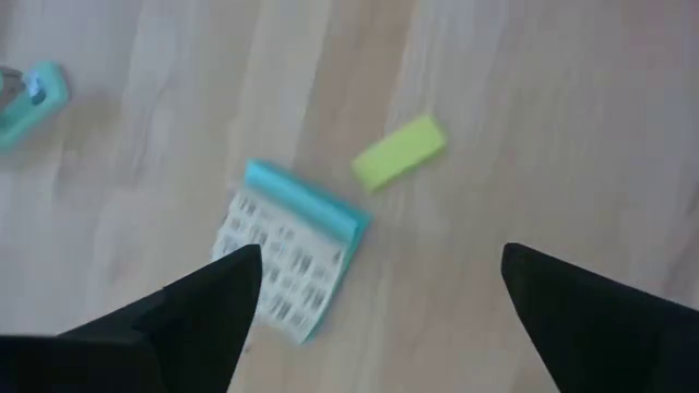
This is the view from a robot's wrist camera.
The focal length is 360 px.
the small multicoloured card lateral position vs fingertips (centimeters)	left: 5
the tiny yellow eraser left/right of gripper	right
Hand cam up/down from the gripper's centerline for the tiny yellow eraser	up
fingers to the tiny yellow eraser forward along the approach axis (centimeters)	8
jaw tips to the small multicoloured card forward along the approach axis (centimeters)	7
